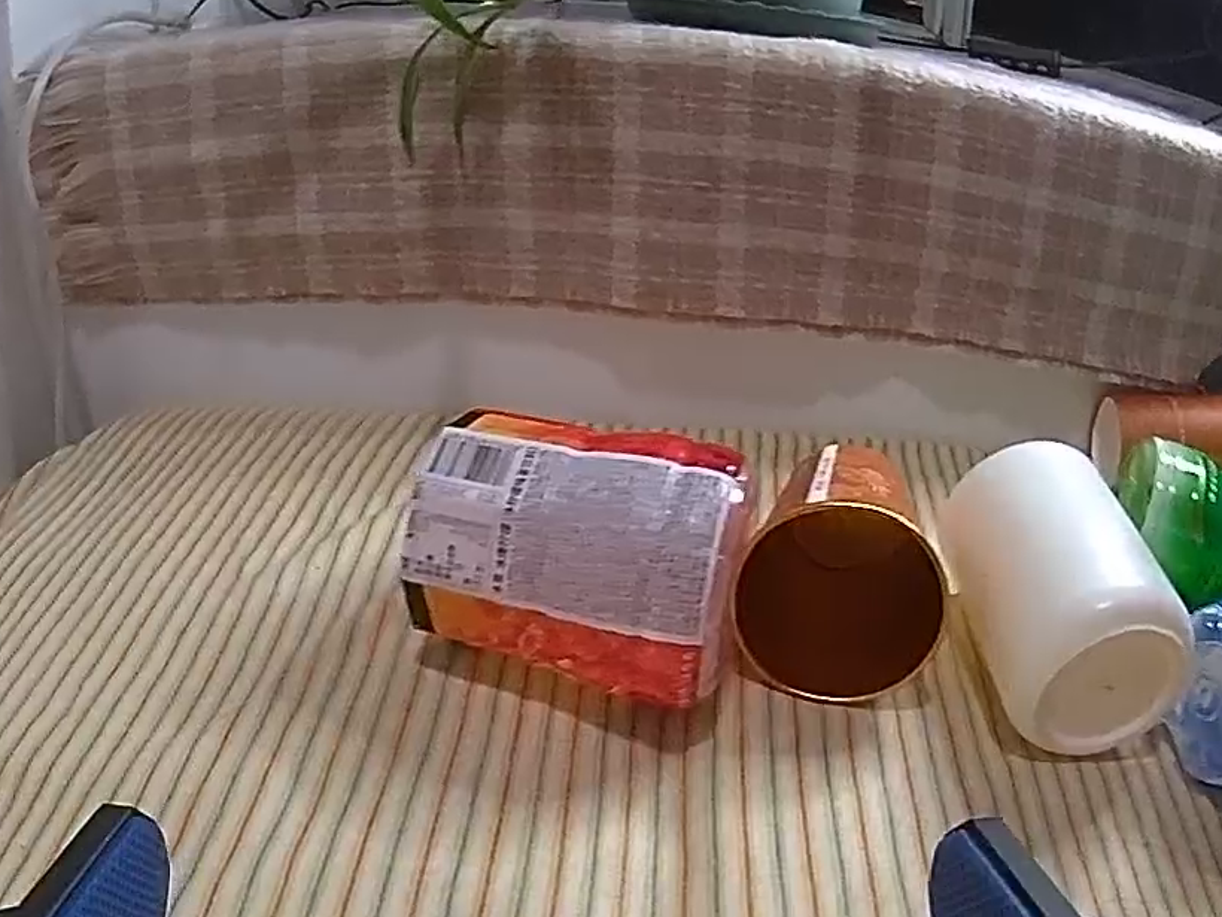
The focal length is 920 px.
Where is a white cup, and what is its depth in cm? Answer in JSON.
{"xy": [1058, 607], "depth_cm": 25.2}
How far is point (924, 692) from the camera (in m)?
0.30
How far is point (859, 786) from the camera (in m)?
0.27
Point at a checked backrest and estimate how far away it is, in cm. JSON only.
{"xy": [687, 184], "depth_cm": 38.1}
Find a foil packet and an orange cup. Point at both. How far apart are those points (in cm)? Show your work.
Foil packet: pixel (574, 555), depth ≈ 26.2 cm
Orange cup: pixel (844, 588), depth ≈ 33.4 cm
Gap across the image ≈ 10.5 cm
Depth gap = 33.4 - 26.2 = 7.2 cm
Straight-line distance = √(gap across the image² + depth gap²) = √(10.5² + 7.2²) = 12.7 cm
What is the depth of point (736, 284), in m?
0.40
